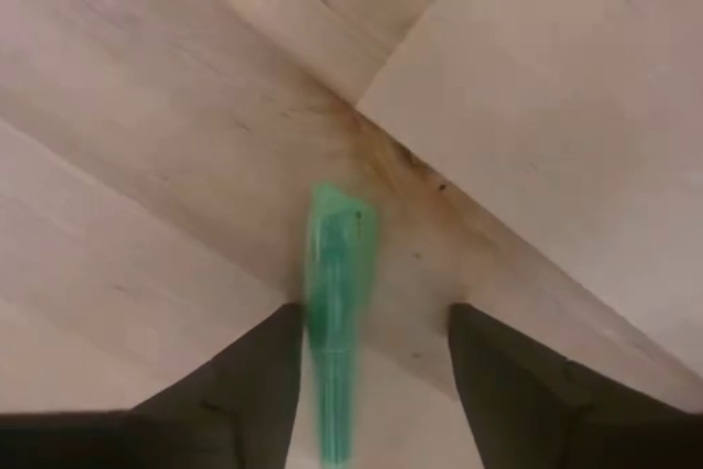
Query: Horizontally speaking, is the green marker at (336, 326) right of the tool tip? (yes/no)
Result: No.
